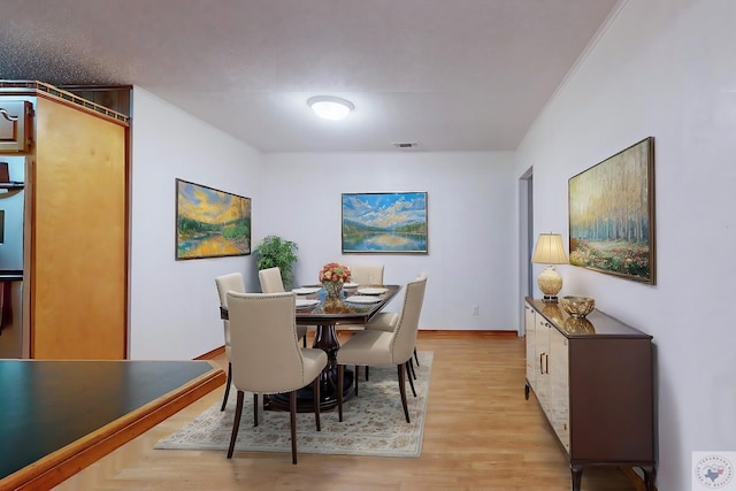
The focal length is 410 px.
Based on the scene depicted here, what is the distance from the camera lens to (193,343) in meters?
4.27

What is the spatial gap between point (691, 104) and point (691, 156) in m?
0.21

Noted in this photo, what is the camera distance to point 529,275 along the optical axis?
5.51 metres

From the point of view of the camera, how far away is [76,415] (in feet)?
2.91

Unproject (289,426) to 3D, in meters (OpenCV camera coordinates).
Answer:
(-0.54, 1.24, 2.79)

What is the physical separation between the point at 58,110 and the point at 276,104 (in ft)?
5.60

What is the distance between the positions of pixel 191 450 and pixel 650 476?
245 centimetres

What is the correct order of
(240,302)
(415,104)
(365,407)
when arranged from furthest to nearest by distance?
(415,104) > (365,407) > (240,302)

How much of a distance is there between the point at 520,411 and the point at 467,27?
263 centimetres

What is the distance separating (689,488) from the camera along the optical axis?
1.63 metres

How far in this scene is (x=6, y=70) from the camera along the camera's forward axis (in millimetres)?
3125

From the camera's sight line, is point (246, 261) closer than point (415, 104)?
No

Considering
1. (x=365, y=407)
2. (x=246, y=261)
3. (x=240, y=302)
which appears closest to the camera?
(x=240, y=302)

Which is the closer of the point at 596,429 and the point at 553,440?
the point at 596,429

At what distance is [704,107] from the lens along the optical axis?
5.05ft

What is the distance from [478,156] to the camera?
575 centimetres

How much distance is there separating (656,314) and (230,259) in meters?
4.50

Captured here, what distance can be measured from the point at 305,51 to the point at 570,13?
1.64 metres

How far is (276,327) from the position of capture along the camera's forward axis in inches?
90.1

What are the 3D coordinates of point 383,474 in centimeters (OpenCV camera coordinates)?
(8, 123, 219)

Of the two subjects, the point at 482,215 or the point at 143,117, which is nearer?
the point at 143,117

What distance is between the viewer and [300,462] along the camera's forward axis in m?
2.33

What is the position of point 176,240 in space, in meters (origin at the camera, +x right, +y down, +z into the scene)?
(-1.88, -0.05, 3.99)
